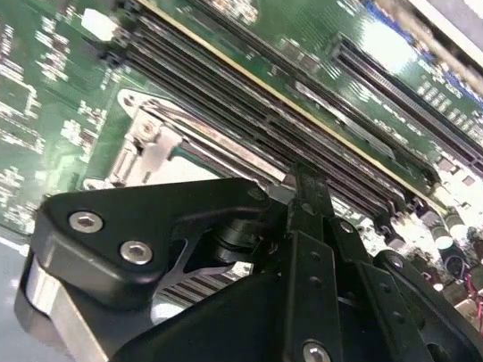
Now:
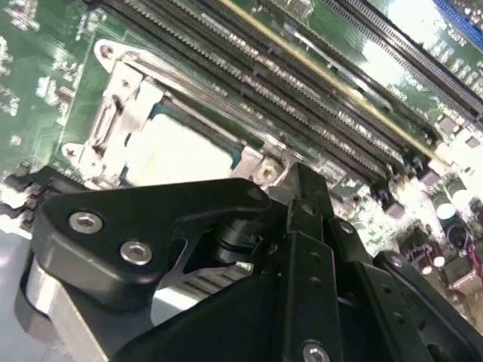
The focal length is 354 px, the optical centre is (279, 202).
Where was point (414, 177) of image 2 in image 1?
[414, 213]
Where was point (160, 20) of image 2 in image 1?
[180, 73]
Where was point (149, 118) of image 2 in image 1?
[168, 158]
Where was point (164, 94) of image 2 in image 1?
[183, 137]
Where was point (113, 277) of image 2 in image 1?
on the gripper
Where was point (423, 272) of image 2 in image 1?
hidden
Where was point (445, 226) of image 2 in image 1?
[443, 256]
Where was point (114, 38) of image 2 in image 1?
[137, 88]
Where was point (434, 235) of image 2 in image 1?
[433, 262]
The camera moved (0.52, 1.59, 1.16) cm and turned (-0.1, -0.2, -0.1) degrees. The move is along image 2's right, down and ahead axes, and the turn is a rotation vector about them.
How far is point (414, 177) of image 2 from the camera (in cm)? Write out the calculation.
Match in image 1: (414, 213)
Lens distortion: small
Corrected for the turn = (414, 213) rotated by (0.1, 0.2, 0.1) degrees = (415, 213)
Parallax in y = 213 − 177 = 36 px
Pixels from centre = 213 − 202 = 11 px
Depth = (focal length × move down − pixels from centre × move ahead) ÷ parallax = (354 × 1.59 − 11 × 1.16) ÷ 36 = (562.86 − 12.76) ÷ 36 = 550.1 ÷ 36 = 15.3 cm
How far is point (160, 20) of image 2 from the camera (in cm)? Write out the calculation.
Match in image 1: (180, 73)
Lens distortion: small
Corrected for the turn = (180, 73) rotated by (0.1, 0.2, 0.1) degrees = (181, 72)
Parallax in y = 72 − 20 = 52 px
Pixels from centre = 72 − 202 = -130 px
Depth = (focal length × move down − pixels from centre × move ahead) ÷ parallax = (354 × 1.59 − (-130) × 1.16) ÷ 52 = (562.86 − (-150.8)) ÷ 52 = 713.66 ÷ 52 = 13.7 cm
